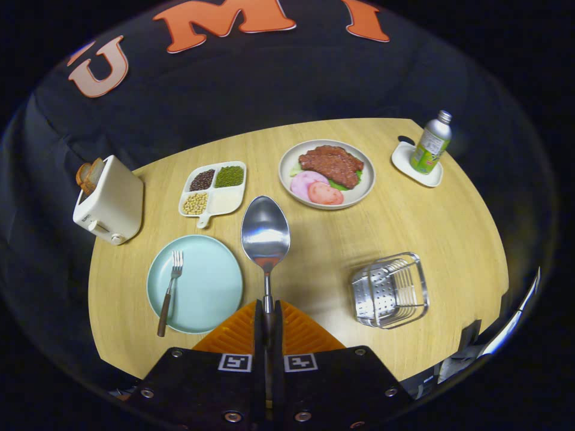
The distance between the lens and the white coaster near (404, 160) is 0.414 metres.
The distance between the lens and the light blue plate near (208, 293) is 0.303 metres.
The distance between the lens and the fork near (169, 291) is 0.288 metres.
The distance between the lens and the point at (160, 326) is 0.227 metres.
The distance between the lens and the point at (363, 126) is 0.527 metres.
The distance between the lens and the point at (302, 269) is 0.321 metres.
